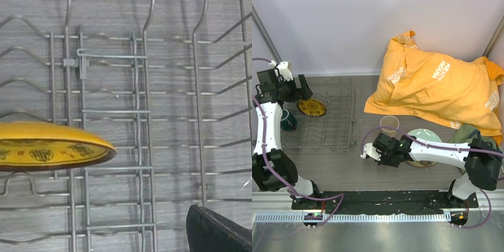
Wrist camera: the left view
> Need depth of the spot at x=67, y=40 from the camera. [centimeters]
39.6
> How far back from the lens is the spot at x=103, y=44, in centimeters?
41.1
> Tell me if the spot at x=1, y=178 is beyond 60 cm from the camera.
no
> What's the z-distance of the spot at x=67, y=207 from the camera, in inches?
14.5
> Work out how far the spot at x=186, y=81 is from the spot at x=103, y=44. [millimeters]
101
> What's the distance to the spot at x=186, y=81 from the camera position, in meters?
0.435
